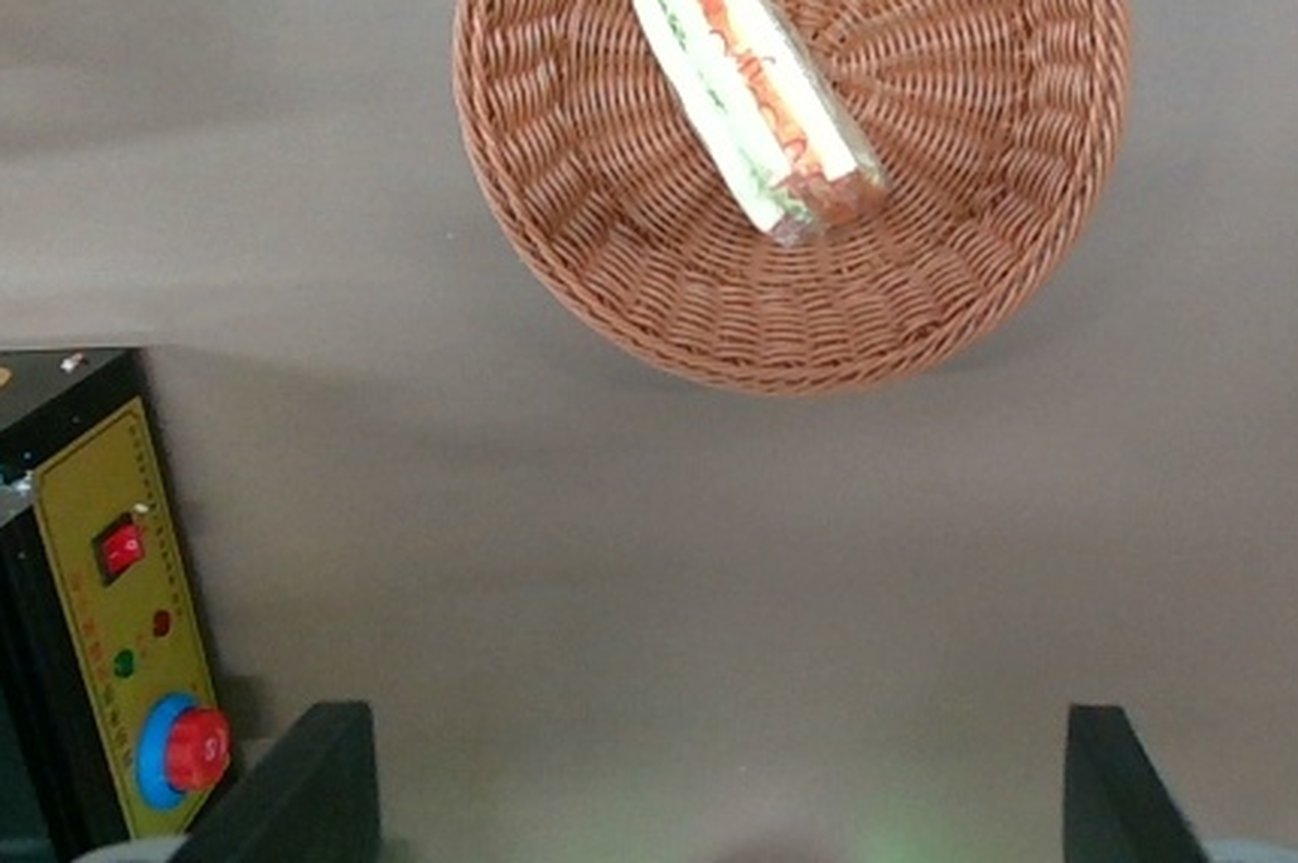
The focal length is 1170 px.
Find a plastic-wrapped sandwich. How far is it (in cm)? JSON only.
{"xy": [798, 167], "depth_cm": 45.1}
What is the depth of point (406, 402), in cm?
61.6
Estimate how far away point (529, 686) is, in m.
0.678
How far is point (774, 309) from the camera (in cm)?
57.8
